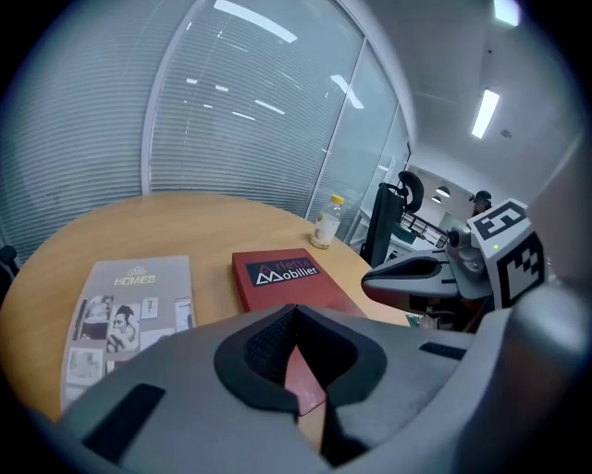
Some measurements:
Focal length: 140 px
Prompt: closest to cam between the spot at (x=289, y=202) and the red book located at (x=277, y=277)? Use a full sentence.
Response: Between the spot at (x=289, y=202) and the red book located at (x=277, y=277), the one more in the foreground is the red book located at (x=277, y=277).

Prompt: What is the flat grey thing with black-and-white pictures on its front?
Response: A book or magazine

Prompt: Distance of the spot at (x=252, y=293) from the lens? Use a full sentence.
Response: The depth of the spot at (x=252, y=293) is 18.7 cm.

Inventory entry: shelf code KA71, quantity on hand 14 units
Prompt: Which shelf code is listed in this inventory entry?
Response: The shelf code listed is KA71.

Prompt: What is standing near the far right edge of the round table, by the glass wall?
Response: A small bottle

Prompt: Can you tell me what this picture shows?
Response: A robot gripper reaches over a round wooden table holding two books and a small bottle, in an office with glass walls and blinds.

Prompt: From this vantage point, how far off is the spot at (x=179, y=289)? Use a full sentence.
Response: The z-distance from the camera to the spot at (x=179, y=289) is 14.8 cm.

